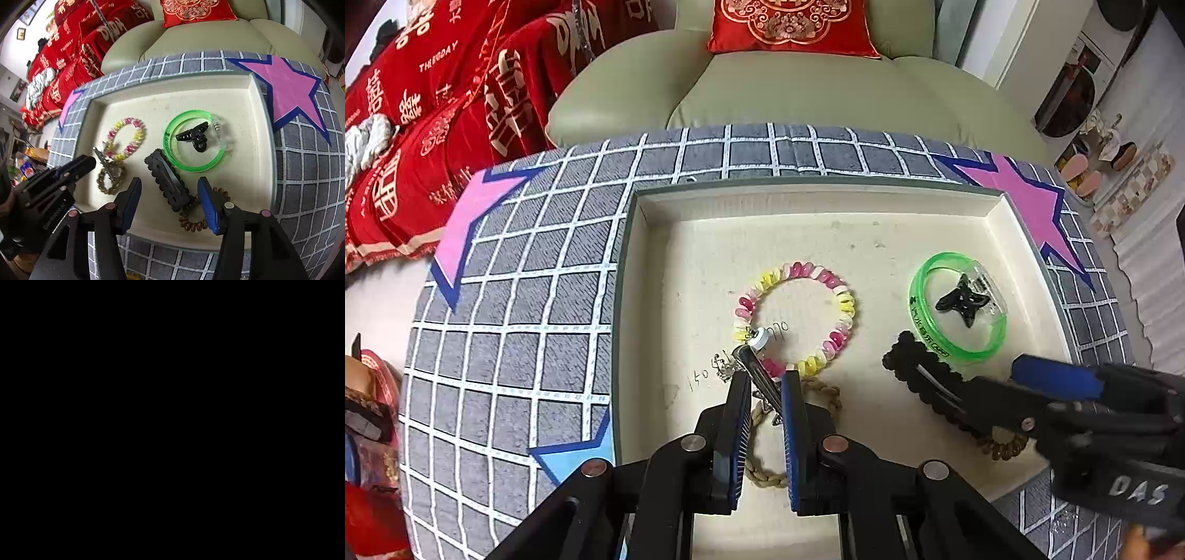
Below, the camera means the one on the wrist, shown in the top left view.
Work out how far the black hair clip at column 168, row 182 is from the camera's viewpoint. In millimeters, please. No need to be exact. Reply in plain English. About 152 mm.
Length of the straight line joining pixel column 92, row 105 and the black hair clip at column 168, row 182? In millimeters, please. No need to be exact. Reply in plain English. 214 mm or so.
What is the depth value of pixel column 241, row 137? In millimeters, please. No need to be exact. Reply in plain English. Its depth is about 147 mm.
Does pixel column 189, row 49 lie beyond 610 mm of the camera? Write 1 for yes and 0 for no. 0
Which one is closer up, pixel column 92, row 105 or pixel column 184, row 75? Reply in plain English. Pixel column 184, row 75 is the nearer one.
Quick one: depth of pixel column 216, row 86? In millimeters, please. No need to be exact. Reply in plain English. Its depth is about 171 mm.
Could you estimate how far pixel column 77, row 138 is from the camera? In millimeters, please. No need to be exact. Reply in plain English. Looks like 203 mm.
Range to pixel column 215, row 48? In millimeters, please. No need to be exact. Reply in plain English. 318 mm from the camera.
